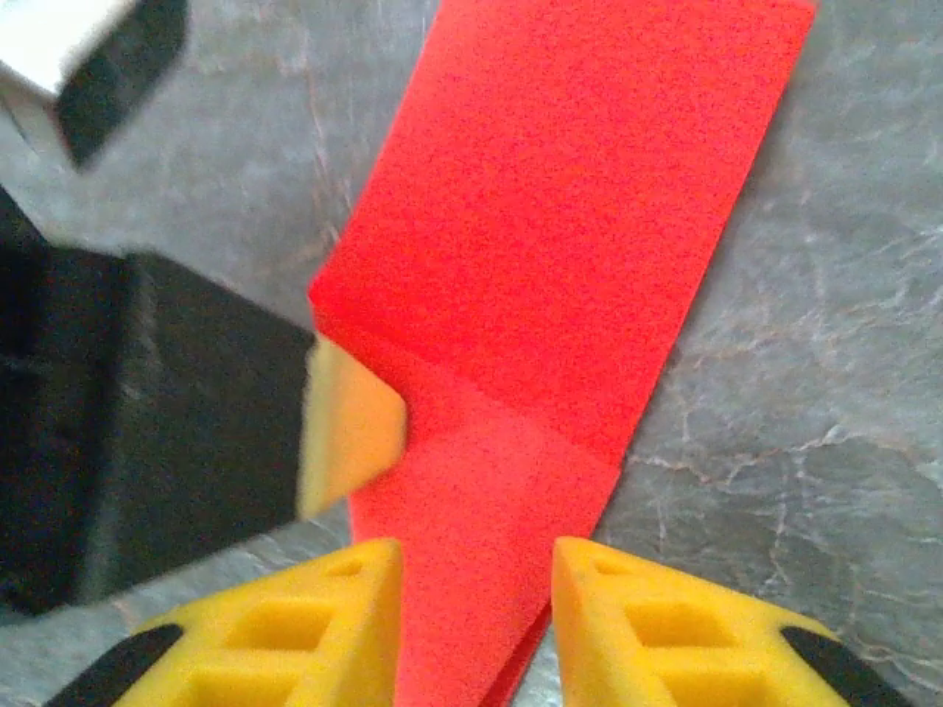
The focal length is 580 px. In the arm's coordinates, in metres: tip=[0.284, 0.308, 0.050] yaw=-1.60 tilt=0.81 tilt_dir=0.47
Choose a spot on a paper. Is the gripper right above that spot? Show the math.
Paper: pixel (575, 221)
Spot straight below the gripper: (549, 546)
Gap right in the picture ≈ 0.009 m
Gap up in the picture ≈ 0.073 m
Picture right, in the arm's axes = (cos(yaw), sin(yaw)) = (cos(-1.60), sin(-1.60)) = (-0.029, -1.000)
Picture up, in the arm's axes = (-sin(yaw), cos(yaw)) = (1.000, -0.029)
Move = gap right * picture right + gap up * picture up = 0.009 * (-0.029, -1.000) + 0.073 * (1.000, -0.029) = (0.073, -0.011) m
Target = tip + move = (0.284, 0.308) + (0.073, -0.011) = (0.357, 0.297) m
Length of the move = sqrt(0.073^2 + (-0.011)^2) = 0.074 m
Lined up (within 0.02 m)? 0.074 >= 0.02, so no
